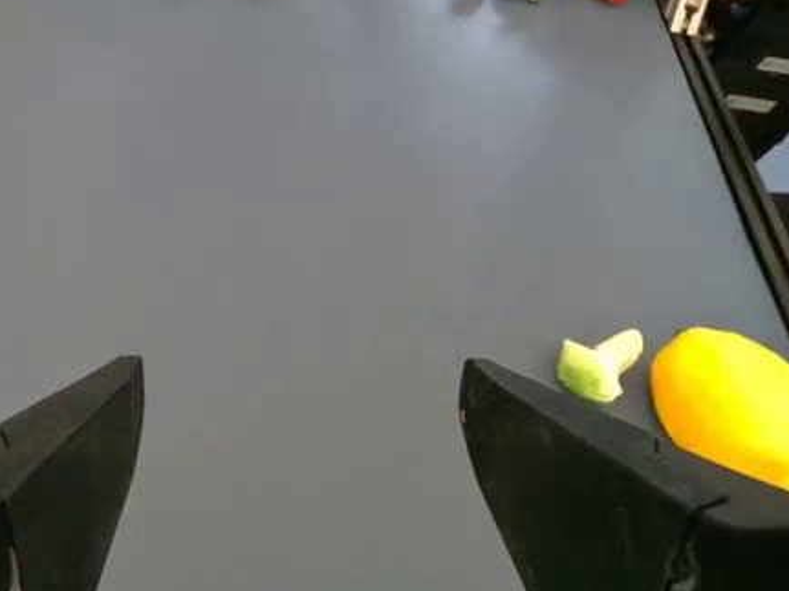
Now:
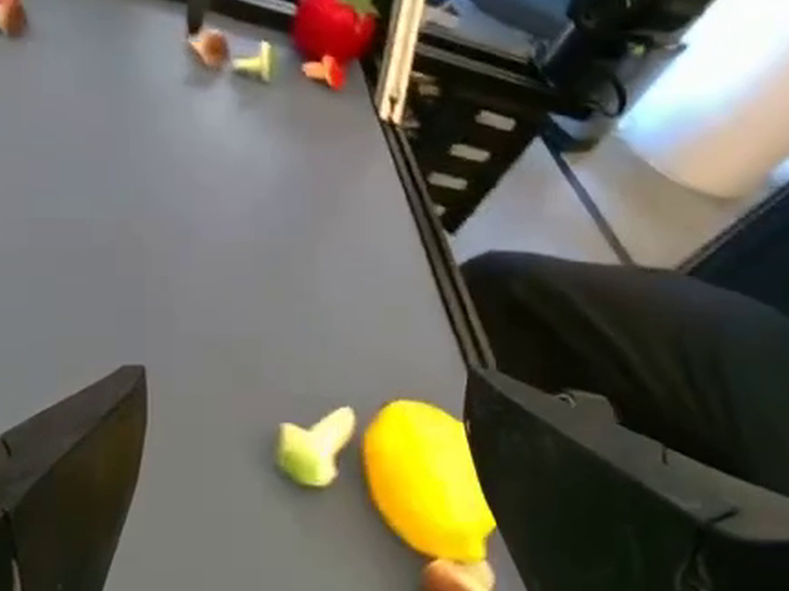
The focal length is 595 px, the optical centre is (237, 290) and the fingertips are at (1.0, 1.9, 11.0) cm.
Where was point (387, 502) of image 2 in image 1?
[680, 423]
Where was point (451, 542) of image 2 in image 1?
[770, 470]
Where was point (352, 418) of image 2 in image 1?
[640, 340]
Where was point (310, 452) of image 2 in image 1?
[593, 369]
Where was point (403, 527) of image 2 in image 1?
[701, 449]
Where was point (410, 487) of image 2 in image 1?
[712, 411]
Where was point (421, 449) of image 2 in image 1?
[722, 375]
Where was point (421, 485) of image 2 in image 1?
[726, 410]
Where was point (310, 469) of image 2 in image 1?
[592, 385]
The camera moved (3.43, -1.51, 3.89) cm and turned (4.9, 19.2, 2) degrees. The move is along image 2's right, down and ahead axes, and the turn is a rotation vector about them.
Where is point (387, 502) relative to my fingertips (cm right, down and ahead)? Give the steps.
Same point in image 1: (680, 423)
Lens distortion: small
Corrected for the turn = (680, 423) rotated by (-4.9, -19.2, -2) degrees = (434, 441)
Shift in y = 441 − 502 = -61 px
Pixels from centre = 441 − 290 = 151 px
Depth = (focal length × move down − pixels from centre × move ahead) / shift = (595 × (-1.51) − 151 × 3.89) / (-61) = (-898.45 − 587.39) / (-61) = -1485.84 / (-61) = 24.4 cm
Right of the camera = (x − centre x) × depth / focal length = (387 − 237) × 24.4 / 595 = 6.2 cm
Down from the camera = (y − centre y) × depth / focal length = (502 − 290) × 24.4 / 595 = 8.7 cm
Offset = (right, down, depth) − fingertips = (6.2, 8.7, 24.4) − (1.0, 1.9, 11.0) = (5.2, 6.8, 13.4) cm
Between the fingers? no
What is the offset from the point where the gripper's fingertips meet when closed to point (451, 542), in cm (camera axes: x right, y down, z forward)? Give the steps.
Same point in image 1: (770, 470)
Lens distortion: small
Corrected for the turn = (770, 470) rotated by (-4.9, -19.2, -2) degrees = (499, 473)
Shift in y = 473 − 542 = -69 px
Pixels from centre = 473 − 290 = 183 px
Depth = (focal length × move down − pixels from centre × move ahead) / shift = (595 × (-1.51) − 183 × 3.89) / (-69) = (-898.45 − 711.87) / (-69) = -1610.32 / (-69) = 23.3 cm
Right of the camera = (x − centre x) × depth / focal length = (451 − 237) × 23.3 / 595 = 8.4 cm
Down from the camera = (y − centre y) × depth / focal length = (542 − 290) × 23.3 / 595 = 9.9 cm
Offset = (right, down, depth) − fingertips = (8.4, 9.9, 23.3) − (1.0, 1.9, 11.0) = (7.4, 8.0, 12.3) cm
Between the fingers? no
